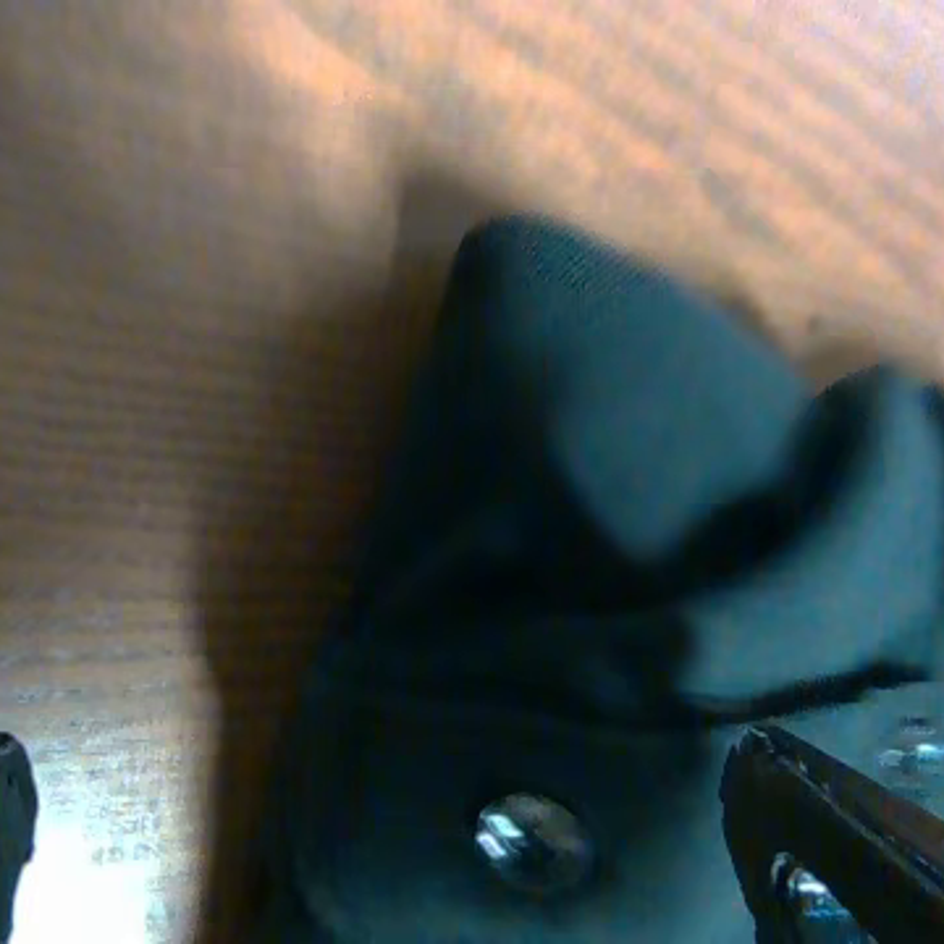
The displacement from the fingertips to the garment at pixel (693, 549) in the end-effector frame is forty-six millimetres to the right, eight millimetres up and thirty-six millimetres forward.
